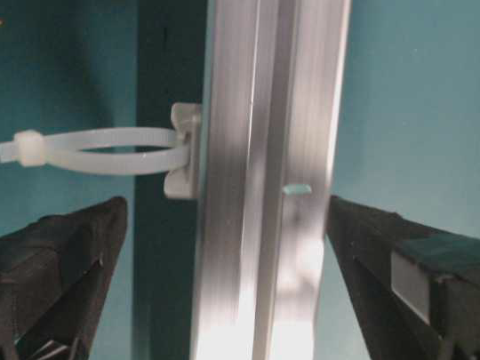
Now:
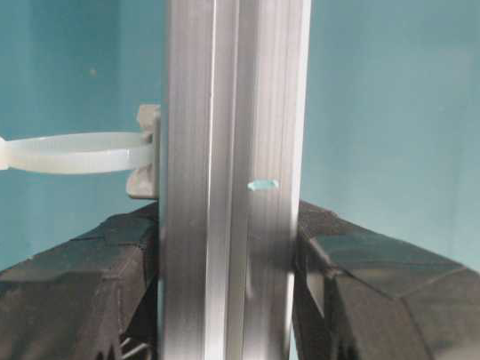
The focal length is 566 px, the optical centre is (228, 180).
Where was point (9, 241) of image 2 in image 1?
out of view
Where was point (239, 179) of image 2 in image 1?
moved
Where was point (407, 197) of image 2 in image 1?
out of view
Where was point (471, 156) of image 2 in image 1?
out of view
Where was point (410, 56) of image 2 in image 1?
out of view
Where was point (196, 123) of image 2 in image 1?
moved
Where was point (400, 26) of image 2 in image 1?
out of view
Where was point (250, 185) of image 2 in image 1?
moved
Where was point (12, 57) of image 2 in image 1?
out of view
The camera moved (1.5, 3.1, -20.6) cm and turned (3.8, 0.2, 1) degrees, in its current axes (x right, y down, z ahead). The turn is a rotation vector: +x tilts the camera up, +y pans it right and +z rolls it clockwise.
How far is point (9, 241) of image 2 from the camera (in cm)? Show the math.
Match in image 1: out of view, so can't triangulate
Depth by eye ≈ 38.9 cm
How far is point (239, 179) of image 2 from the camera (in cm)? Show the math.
Match in image 1: it moved, so can't triangulate
Depth by eye ≈ 11.7 cm
